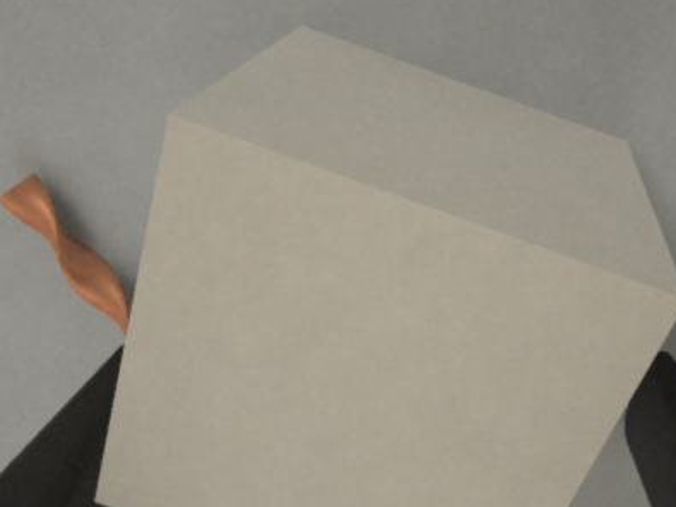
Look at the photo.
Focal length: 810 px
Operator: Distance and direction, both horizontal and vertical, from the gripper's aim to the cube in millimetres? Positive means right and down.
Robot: [-1, -37]
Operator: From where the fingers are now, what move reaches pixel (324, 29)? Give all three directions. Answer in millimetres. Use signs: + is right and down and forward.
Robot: [-10, -54, 9]
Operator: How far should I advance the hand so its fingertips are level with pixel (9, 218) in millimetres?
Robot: 16
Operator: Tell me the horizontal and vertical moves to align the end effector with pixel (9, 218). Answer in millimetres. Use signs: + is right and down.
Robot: [-64, -22]
